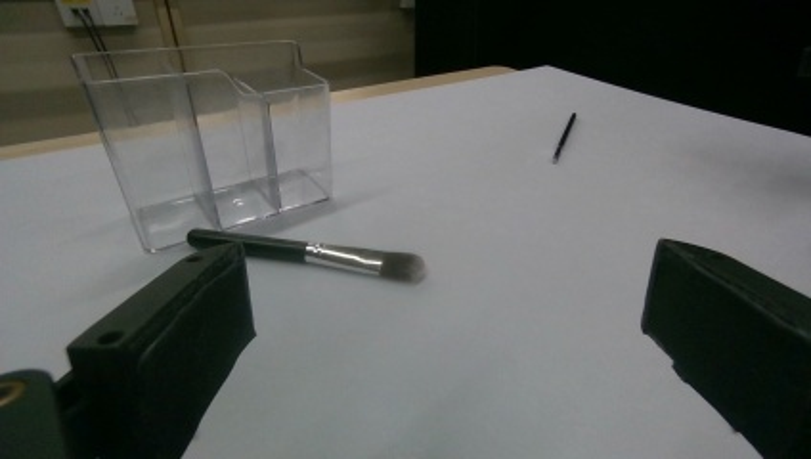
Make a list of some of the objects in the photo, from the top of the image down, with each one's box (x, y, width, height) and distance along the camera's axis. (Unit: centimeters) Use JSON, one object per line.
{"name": "clear plastic organizer", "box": [73, 42, 258, 210], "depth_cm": 23.5}
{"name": "black makeup brush", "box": [187, 230, 238, 53], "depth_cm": 23.8}

